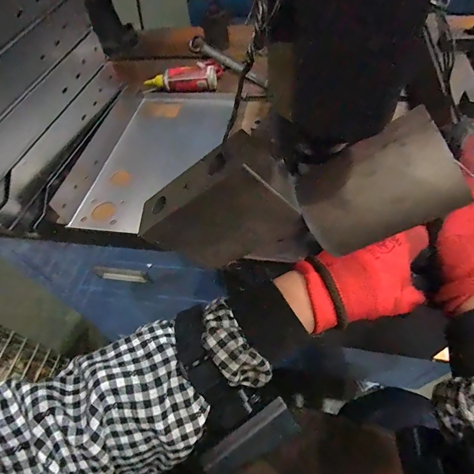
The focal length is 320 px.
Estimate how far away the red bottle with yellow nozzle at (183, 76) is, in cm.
59.4
